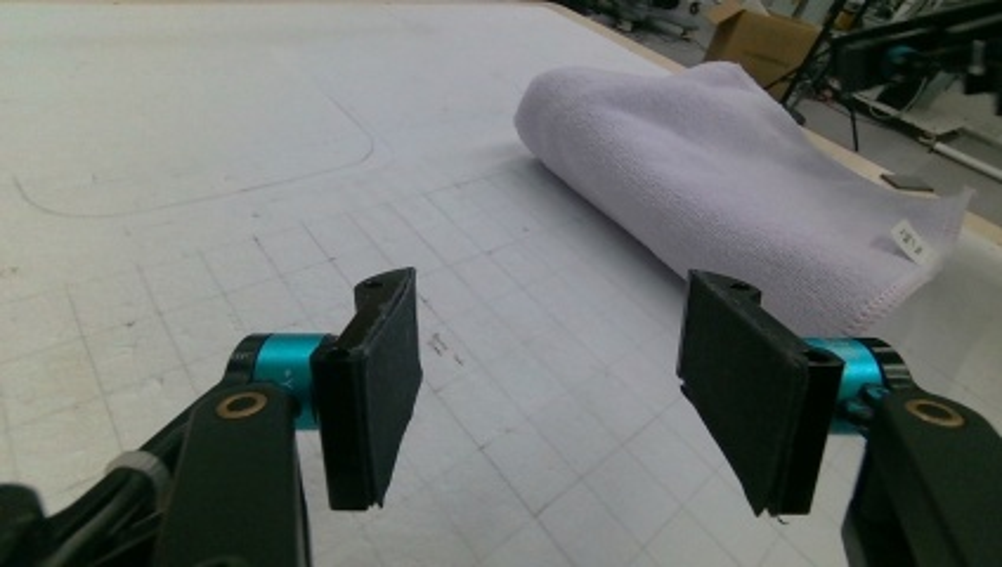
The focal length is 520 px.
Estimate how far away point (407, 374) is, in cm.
9.3
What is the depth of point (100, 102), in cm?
24.4
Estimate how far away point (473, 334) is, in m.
0.185
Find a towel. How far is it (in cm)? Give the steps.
Location: (684, 152)
Endpoints: (536, 77), (921, 285)
Span in the image = sqrt((921 - 536)^2 + (285 - 77)^2) = 438 px
Physical span ≈ 19.0 cm
Depth = focal length * physical span / span in the image = 520 * 19.0 / 438 = 22.6 cm
